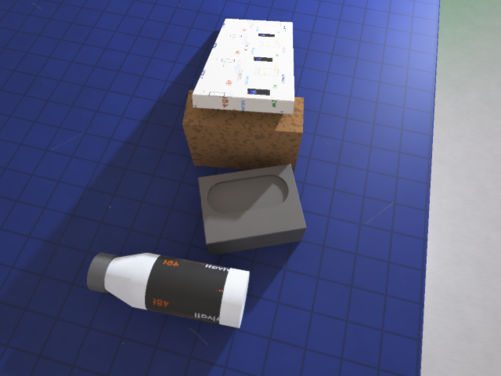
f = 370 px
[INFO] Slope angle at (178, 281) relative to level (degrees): 1
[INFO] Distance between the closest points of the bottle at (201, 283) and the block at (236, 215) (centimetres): 1.3
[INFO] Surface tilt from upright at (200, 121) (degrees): 89
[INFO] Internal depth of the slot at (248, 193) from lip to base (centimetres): 0.3
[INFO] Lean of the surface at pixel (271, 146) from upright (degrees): 0
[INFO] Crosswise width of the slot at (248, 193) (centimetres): 3.0
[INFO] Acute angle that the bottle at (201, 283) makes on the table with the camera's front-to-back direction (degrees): 79
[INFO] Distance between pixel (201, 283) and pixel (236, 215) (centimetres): 6.2
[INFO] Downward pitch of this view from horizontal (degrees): 64
